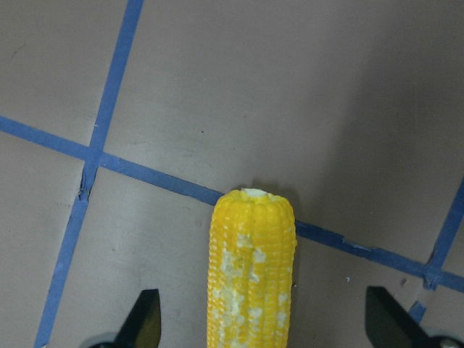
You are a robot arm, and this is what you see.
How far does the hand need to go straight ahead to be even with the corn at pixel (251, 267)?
0.022 metres.
